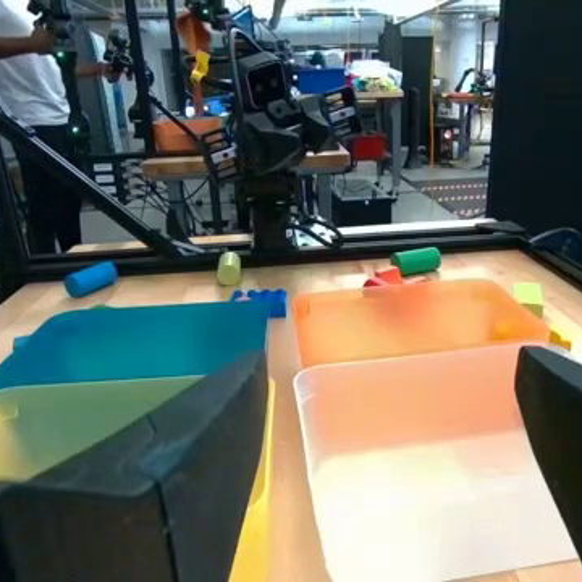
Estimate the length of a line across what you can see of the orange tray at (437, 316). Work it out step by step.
Actual size ≈ 19.6 cm
Opposite edges: (297, 331), (521, 306)
Size in pixels = √((521 - 297)² + (331 - 306)²) = 225 px
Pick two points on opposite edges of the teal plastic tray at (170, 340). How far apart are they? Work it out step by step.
Actual size ≈ 19.1 cm
Opposite edges: (14, 352), (266, 332)
Size in pixels = √((266 - 14)² + (352 - 332)²) = 253 px
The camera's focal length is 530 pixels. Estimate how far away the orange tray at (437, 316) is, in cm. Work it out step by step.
Distance = focal length · actual size / size in pixels = 530 · 19.6 / 225 = 46.2 cm
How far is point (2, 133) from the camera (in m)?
0.71
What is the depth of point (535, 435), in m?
0.10
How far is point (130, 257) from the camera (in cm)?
81.3
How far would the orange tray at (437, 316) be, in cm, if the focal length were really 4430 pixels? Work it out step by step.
Distance = focal length · actual size / size in pixels = 4430 · 19.6 / 225 = 385.9 cm
